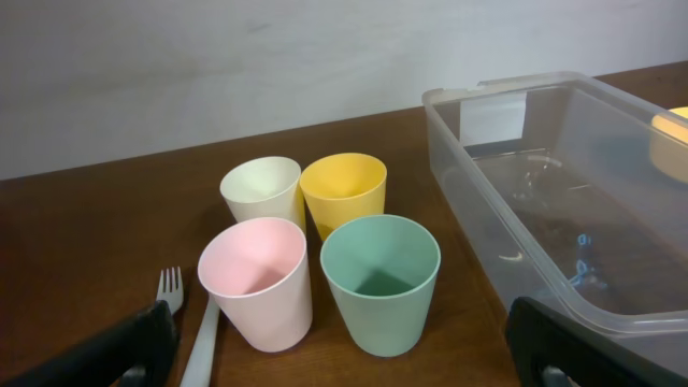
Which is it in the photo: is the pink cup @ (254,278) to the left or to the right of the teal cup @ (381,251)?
left
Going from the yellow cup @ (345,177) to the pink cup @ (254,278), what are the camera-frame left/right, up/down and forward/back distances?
7.6 cm to the left, 8.6 cm down and 5.8 cm back
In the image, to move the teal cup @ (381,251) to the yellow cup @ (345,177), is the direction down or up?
up
